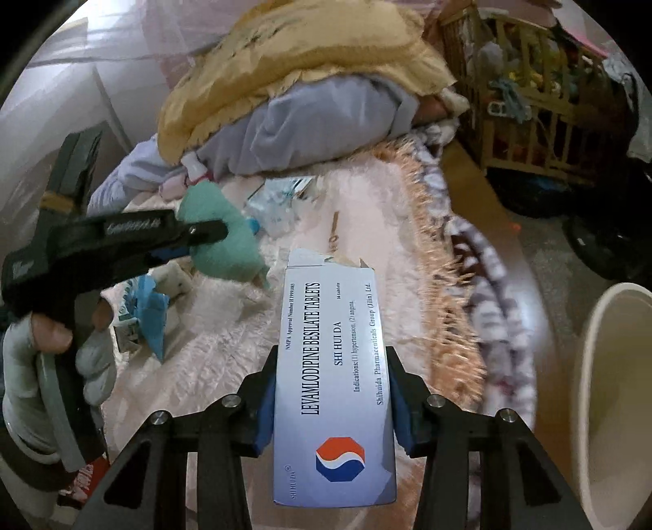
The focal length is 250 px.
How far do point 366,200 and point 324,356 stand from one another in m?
0.220

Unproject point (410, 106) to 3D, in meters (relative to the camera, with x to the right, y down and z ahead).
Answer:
(0.117, -0.259, 0.274)

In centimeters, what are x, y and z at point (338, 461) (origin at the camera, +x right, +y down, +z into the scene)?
(0.4, 6.2, 7.5)

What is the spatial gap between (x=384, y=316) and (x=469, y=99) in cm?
106.8

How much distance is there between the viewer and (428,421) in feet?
0.223

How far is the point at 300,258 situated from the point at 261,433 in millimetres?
88

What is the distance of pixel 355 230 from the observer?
0.249 metres

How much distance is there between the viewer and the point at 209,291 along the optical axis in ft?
0.906

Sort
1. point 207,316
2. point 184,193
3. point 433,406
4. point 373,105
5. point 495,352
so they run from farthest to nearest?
point 184,193 → point 373,105 → point 207,316 → point 495,352 → point 433,406

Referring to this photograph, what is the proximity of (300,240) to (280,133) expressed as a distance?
17.9 cm

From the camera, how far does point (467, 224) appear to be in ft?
0.670

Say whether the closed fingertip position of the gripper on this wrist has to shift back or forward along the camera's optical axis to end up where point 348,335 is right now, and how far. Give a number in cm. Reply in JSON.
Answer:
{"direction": "back", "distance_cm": 2.4}

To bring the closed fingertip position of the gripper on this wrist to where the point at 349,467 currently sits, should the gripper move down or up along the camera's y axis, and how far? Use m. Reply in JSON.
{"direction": "down", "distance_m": 0.028}

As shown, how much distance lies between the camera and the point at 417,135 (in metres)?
0.318

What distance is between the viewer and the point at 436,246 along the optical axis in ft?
0.658

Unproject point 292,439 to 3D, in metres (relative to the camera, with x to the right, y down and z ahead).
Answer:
(-0.013, 0.056, 0.081)

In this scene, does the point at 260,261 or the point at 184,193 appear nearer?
the point at 260,261

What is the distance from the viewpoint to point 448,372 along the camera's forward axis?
0.132 metres

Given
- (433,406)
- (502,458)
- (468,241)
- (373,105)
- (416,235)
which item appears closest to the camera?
(502,458)

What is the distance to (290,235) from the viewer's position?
287 millimetres

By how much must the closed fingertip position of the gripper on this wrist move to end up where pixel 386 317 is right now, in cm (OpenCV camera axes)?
(4.1, -1.6, 4.7)

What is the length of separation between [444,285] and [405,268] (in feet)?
0.123

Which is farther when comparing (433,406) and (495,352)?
(495,352)

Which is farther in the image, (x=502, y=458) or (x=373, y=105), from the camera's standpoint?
(x=373, y=105)

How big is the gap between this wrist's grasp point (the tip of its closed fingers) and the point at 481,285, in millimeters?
121

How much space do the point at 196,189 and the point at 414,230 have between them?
0.210 m

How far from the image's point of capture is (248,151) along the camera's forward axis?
391mm
